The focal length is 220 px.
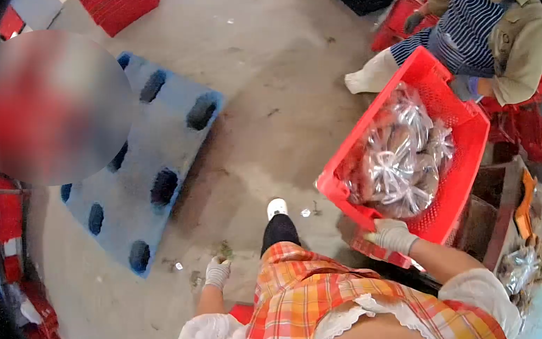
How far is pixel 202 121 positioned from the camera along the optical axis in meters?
1.101

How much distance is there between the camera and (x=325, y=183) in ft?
1.571

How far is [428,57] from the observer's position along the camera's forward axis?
500 millimetres

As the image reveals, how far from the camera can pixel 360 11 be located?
4.083 feet

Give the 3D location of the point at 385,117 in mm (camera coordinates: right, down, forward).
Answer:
(343, -156, 573)

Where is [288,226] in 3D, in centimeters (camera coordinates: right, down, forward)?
(7.8, 26.9, 99.0)

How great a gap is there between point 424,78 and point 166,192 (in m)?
1.255

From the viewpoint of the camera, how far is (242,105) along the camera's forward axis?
1.305 m

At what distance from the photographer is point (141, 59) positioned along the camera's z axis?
1.072 m

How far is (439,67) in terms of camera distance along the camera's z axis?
0.499m

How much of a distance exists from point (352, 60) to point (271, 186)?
1012 millimetres

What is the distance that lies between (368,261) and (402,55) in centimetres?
113.6

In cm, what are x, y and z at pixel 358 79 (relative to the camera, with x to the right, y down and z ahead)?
(50.7, -53.3, 111.6)

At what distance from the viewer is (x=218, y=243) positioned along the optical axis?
1.234m

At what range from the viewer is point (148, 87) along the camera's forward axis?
3.534 ft

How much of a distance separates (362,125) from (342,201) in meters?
0.197

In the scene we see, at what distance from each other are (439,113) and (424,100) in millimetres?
86

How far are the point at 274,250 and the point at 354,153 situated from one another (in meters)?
0.384
